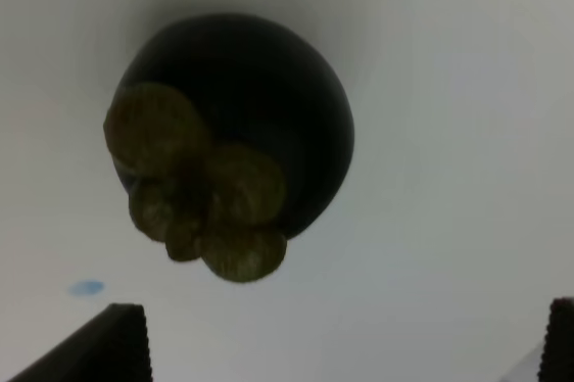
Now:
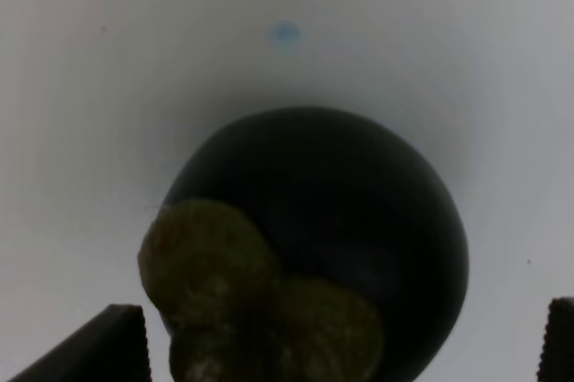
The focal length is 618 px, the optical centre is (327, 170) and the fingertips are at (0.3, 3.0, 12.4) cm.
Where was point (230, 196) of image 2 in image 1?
[175, 82]
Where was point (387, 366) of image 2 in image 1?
[292, 210]
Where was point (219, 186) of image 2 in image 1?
[163, 73]
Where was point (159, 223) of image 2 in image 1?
[120, 100]
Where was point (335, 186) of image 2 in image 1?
[255, 78]
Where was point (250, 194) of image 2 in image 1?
[191, 81]
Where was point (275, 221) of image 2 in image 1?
[210, 102]
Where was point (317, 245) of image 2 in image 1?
[241, 121]
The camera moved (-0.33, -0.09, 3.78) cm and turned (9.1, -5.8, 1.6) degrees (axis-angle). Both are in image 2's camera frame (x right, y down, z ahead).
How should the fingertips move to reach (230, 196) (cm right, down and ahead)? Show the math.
In image 1: (175, 82)
Lens distortion: small
With the camera's turn undone = (175, 82) rotated by (-9.1, 5.8, -1.6) degrees = (240, 185)
Parallax in y = 185 - 196 = -11 px
Pixels from centre = 185 - 170 = 15 px
Depth = (focal length * move down - pixels from centre * move ahead) / parallax = (618 * (-0.09) - 15 * 3.78) / (-11) = (-55.62 - 56.7) / (-11) = -112.32 / (-11) = 10.2 cm
Right of the camera = (x - centre x) * depth / focal length = (230 - 327) * 10.2 / 618 = -1.6 cm
Down from the camera = (y - centre y) * depth / focal length = (196 - 170) * 10.2 / 618 = 0.4 cm
From the fingertips = (right, down, depth) - fingertips = (-1.6, 0.4, 10.2) - (0.3, 3.0, 12.4) = (-1.9, -2.6, -2.2) cm
Is that point where the fingertips would close? no
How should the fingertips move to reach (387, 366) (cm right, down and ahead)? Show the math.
In image 1: (292, 210)
Lens distortion: small
With the camera's turn undone = (292, 210) rotated by (-9.1, 5.8, -1.6) degrees = (357, 311)
Parallax in y = 311 - 366 = -55 px
Pixels from centre = 311 - 170 = 141 px
Depth = (focal length * move down - pixels from centre * move ahead) / parallax = (618 * (-0.09) - 141 * 3.78) / (-55) = (-55.62 - 532.98) / (-55) = -588.6 / (-55) = 10.7 cm
Right of the camera = (x - centre x) * depth / focal length = (387 - 327) * 10.7 / 618 = 1.0 cm
Down from the camera = (y - centre y) * depth / focal length = (366 - 170) * 10.7 / 618 = 3.4 cm
From the fingertips = (right, down, depth) - fingertips = (1.0, 3.4, 10.7) - (0.3, 3.0, 12.4) = (0.7, 0.4, -1.7) cm
Is that point where the fingertips would close? yes
